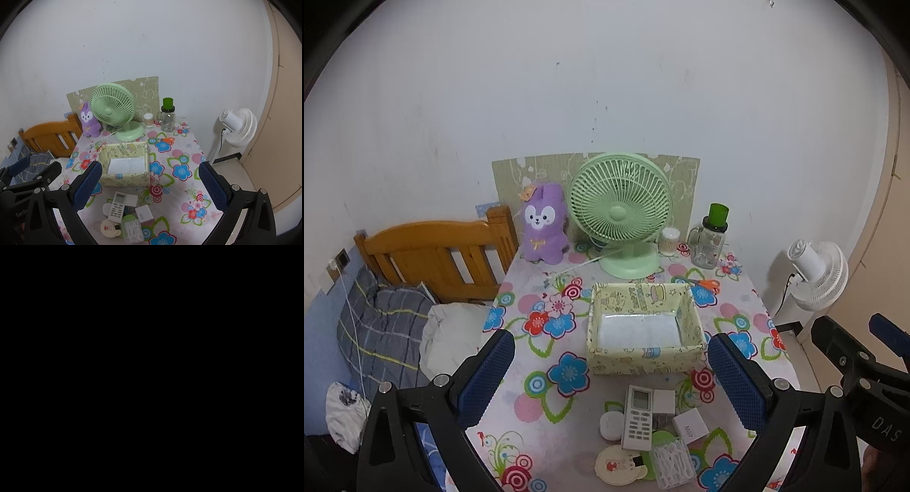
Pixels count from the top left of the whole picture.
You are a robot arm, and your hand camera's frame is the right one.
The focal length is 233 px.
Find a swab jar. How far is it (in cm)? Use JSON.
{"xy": [668, 241], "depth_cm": 66.0}
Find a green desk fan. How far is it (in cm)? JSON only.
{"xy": [620, 216], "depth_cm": 45.0}
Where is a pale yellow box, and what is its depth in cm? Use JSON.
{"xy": [645, 333], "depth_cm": 46.9}
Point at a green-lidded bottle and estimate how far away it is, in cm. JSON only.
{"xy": [711, 236], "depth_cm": 57.9}
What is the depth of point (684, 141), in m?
0.55
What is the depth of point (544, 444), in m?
0.29
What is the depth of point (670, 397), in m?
0.35
